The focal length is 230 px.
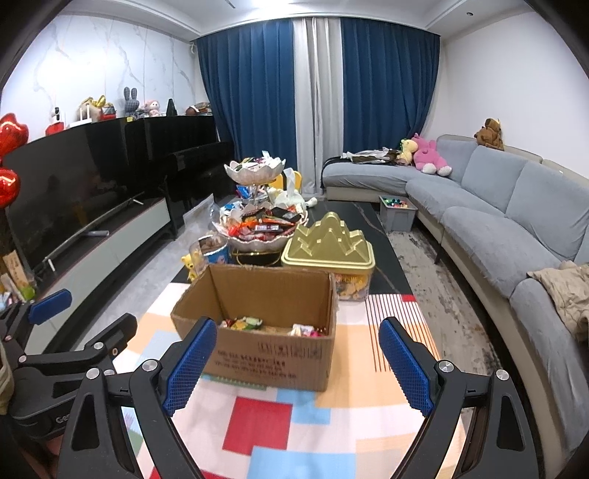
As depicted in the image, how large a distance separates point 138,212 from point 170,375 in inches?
68.58

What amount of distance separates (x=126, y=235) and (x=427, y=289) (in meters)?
1.90

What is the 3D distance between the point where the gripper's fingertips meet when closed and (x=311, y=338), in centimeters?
14.1

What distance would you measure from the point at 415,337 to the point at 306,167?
2.49m

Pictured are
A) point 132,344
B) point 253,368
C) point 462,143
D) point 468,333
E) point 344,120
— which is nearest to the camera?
point 253,368

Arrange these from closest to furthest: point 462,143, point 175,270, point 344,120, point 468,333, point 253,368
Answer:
1. point 253,368
2. point 468,333
3. point 175,270
4. point 462,143
5. point 344,120

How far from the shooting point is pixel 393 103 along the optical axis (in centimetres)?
212.2

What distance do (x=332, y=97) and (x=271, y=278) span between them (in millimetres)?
2628

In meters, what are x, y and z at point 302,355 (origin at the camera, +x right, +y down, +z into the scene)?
(0.006, 0.130, 0.272)

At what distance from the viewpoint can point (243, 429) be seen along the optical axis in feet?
0.89

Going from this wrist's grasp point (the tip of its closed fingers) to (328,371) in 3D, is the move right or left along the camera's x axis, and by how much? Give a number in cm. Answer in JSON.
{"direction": "right", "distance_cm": 4.4}

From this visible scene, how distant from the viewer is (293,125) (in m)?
2.36

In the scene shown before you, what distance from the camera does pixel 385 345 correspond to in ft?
0.34

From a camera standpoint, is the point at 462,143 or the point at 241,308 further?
the point at 462,143

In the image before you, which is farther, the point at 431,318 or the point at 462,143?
the point at 462,143

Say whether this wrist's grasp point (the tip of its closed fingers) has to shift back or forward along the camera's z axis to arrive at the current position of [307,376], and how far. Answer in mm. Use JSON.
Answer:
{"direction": "forward", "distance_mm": 171}

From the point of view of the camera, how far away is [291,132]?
7.888 ft

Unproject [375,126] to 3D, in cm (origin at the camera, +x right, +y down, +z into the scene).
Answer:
(93.0, -152.9, 230.9)

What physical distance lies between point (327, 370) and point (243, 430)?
0.560 feet

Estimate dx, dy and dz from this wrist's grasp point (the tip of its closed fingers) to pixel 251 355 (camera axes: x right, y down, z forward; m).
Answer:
(-0.065, 0.105, 0.161)

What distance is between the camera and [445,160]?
188.7 cm

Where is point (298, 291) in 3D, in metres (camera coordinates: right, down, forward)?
(0.002, 0.068, 0.406)

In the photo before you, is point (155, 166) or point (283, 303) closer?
point (283, 303)

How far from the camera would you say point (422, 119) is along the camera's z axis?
2141 millimetres

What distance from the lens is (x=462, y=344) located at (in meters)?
0.77

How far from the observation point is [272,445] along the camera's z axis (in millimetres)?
250

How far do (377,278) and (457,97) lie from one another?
2782 mm
